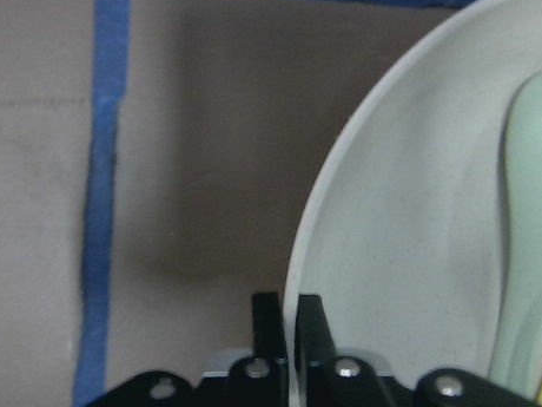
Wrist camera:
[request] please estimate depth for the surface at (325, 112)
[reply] About 17.9 cm.
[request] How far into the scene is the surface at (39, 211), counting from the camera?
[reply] About 16.4 cm.
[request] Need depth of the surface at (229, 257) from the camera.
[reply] About 17.9 cm.
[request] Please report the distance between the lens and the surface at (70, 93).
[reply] About 16.1 cm.
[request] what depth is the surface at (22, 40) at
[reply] About 15.6 cm.
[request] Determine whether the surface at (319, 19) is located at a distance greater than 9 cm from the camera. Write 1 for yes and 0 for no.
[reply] 1
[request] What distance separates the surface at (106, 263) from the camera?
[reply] About 17.1 cm.
